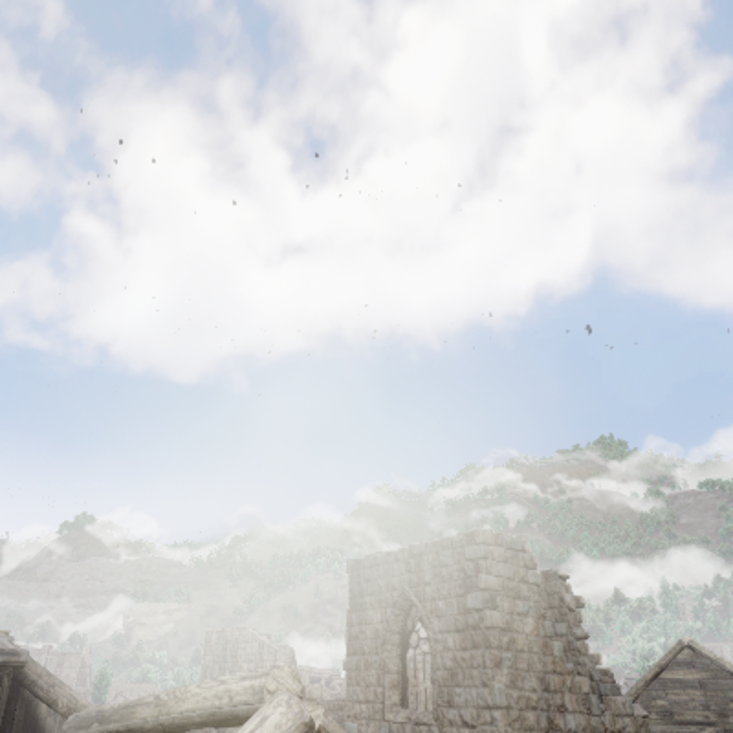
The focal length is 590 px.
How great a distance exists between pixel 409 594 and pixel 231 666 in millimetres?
36180

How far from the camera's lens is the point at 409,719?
15.7 meters

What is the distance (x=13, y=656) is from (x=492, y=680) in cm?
1044

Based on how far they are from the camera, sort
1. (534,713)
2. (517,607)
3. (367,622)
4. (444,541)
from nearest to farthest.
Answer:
(534,713) < (517,607) < (444,541) < (367,622)

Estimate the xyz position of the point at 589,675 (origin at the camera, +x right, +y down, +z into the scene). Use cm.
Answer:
(646, 937, 1825)

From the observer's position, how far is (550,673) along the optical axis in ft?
50.5

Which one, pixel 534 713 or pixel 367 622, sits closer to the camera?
pixel 534 713

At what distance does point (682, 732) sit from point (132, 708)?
2475 cm

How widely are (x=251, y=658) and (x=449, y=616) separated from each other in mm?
35497

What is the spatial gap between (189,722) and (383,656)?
12540 millimetres

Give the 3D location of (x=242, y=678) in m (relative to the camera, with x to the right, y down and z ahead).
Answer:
(-1.20, 2.98, 5.43)

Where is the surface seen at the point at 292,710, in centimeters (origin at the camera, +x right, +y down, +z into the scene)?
(-65, 291, 487)

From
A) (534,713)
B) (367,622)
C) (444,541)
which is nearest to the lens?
(534,713)

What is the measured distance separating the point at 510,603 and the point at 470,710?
2.68 m

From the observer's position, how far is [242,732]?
15.2ft

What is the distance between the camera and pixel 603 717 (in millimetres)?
15947

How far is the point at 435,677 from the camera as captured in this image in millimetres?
15480

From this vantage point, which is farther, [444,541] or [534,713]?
[444,541]

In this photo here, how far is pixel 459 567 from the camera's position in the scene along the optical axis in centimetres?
1607

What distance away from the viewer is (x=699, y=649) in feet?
80.8

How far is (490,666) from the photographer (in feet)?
47.2

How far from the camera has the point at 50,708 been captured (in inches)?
497

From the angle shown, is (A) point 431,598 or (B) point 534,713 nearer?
(B) point 534,713
